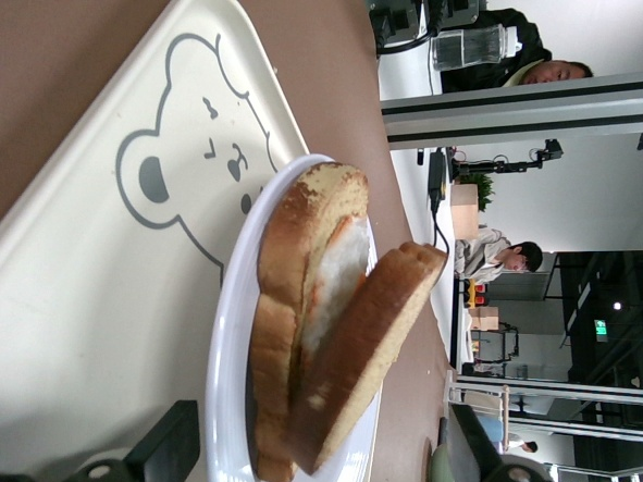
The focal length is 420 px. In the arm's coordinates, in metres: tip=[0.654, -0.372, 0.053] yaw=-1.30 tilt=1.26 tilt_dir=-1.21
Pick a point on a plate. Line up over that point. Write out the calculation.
Plate: pixel (222, 412)
Where the gripper would land: (323, 425)
Error right in the image ≈ -0.033 m
Error up in the image ≈ 0.013 m
Image right, in the arm's axes = (cos(yaw), sin(yaw)) = (cos(-1.30), sin(-1.30)) = (0.267, -0.964)
Image up, in the arm's axes = (-sin(yaw), cos(yaw)) = (0.964, 0.267)
Move = error right × image right + error up × image up = -0.033 × (0.267, -0.964) + 0.013 × (0.964, 0.267) = (0.004, 0.035) m
Target = tip + move = (0.654, -0.372) + (0.004, 0.035) = (0.658, -0.337) m
Distance to move = √(0.004² + 0.035²) = 0.035 m
Lined up to begin with (within 0.02 m)? 0.035 ≥ 0.02, so no
